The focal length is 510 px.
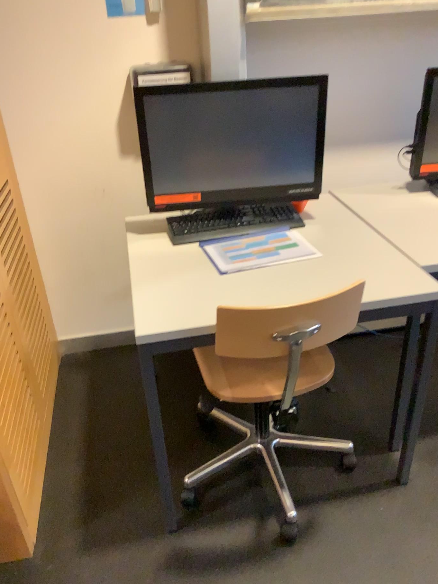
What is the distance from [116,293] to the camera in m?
2.34

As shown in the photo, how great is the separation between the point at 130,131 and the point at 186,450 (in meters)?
1.23

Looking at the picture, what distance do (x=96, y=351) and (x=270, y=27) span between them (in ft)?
5.14

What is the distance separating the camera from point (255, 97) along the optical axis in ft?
5.10

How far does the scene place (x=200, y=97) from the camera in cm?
153

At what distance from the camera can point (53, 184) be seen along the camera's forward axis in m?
2.05

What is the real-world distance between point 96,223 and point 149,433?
3.52ft

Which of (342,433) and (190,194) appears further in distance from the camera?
(342,433)

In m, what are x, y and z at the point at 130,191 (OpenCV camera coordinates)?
(-0.37, -0.41, 2.12)

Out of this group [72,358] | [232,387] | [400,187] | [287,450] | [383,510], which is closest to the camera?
[232,387]

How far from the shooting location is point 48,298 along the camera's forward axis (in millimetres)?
2252

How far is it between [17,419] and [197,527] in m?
0.64

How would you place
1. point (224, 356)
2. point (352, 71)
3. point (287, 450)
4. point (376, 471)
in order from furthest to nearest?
point (352, 71) → point (287, 450) → point (376, 471) → point (224, 356)

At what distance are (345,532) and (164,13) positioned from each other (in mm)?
1830

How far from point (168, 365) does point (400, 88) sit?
5.01 ft

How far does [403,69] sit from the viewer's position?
81.1 inches

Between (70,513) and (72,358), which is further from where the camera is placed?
(72,358)

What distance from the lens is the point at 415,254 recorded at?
149 cm

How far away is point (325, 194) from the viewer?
206 cm

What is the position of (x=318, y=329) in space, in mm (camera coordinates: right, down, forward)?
(238, 90, 1227)

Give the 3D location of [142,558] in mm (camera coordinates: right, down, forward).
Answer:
(-220, 769, 1491)

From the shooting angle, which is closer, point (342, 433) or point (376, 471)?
point (376, 471)

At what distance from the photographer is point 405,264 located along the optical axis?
1446mm
